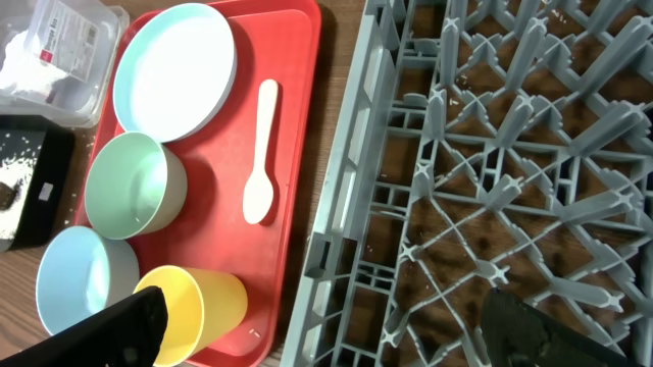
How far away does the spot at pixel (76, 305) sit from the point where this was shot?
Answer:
Its depth is about 38.4 centimetres.
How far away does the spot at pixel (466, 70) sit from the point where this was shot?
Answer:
Its depth is about 29.6 centimetres.
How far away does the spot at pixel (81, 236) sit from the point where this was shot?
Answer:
Its depth is about 39.3 centimetres.
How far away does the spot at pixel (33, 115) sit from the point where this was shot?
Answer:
Its depth is about 44.5 centimetres.
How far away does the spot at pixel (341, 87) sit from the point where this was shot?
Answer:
Its depth is about 34.3 centimetres.
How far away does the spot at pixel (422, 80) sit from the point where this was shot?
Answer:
Its depth is about 31.0 centimetres.
